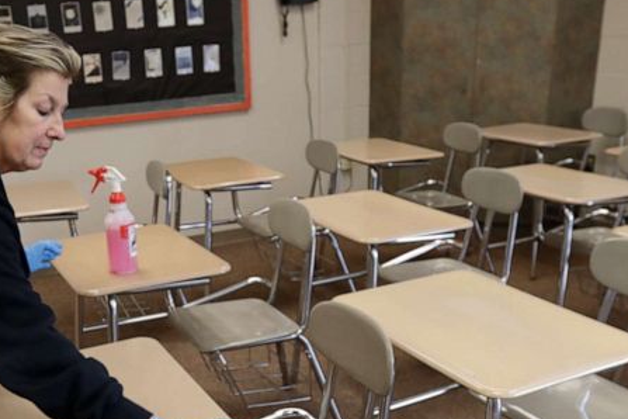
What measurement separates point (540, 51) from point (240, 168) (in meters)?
2.10

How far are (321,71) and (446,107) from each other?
2.93 feet

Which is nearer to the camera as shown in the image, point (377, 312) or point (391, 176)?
point (377, 312)

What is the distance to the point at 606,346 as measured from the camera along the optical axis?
1699 mm

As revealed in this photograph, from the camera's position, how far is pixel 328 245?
4.86 metres

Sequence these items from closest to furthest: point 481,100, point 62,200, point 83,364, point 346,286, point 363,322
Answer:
point 83,364 → point 363,322 → point 62,200 → point 346,286 → point 481,100

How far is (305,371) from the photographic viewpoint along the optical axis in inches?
127

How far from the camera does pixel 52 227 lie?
4630 mm

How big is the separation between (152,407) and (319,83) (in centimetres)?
411

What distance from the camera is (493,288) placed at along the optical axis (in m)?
2.07

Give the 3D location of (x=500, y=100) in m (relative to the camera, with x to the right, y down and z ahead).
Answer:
(1.20, -0.68, 4.97)

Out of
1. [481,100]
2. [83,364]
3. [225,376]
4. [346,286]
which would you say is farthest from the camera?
[481,100]

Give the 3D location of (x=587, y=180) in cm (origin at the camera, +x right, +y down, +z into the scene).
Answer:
(127, -13, 354)

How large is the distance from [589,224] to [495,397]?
11.8 ft

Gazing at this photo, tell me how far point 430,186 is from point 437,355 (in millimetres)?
3288

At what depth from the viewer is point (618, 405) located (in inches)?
78.9

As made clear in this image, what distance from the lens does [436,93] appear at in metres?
5.13

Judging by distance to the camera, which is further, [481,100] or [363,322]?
[481,100]

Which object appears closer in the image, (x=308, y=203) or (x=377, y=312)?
(x=377, y=312)

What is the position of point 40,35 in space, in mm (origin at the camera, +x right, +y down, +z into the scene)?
(-450, -281, 1302)

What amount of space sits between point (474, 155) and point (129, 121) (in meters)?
2.26

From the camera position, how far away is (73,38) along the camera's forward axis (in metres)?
4.59

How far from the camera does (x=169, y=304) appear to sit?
2754mm
